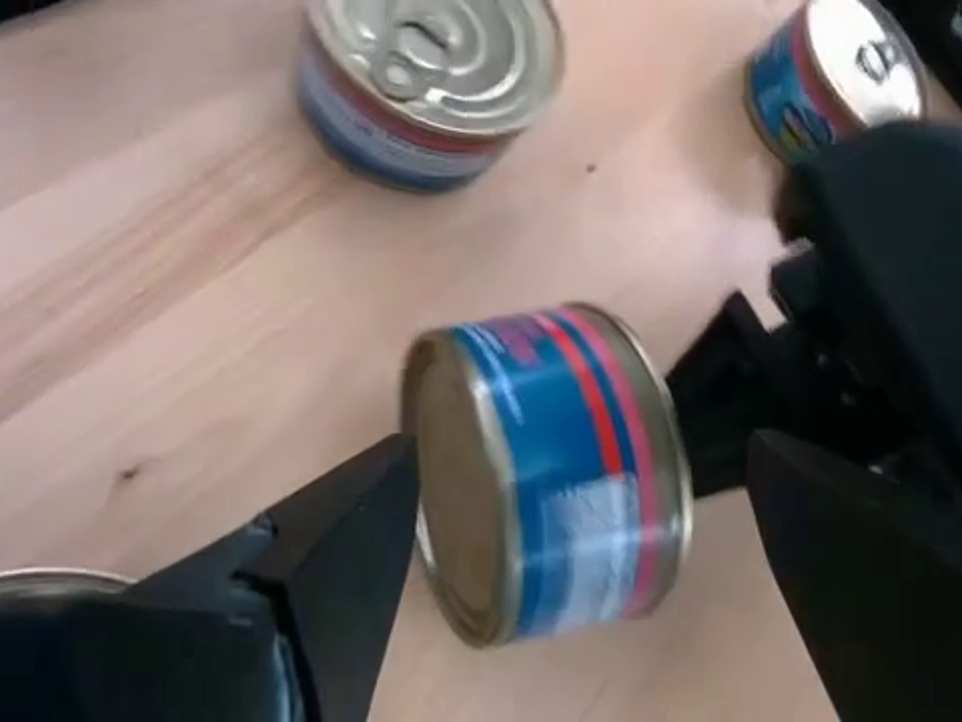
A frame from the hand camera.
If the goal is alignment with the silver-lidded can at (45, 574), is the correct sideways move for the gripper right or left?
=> left
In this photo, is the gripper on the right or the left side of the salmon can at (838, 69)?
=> left
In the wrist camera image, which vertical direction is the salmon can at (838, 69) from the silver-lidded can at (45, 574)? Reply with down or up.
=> up
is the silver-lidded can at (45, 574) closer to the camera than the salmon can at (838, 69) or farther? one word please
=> closer
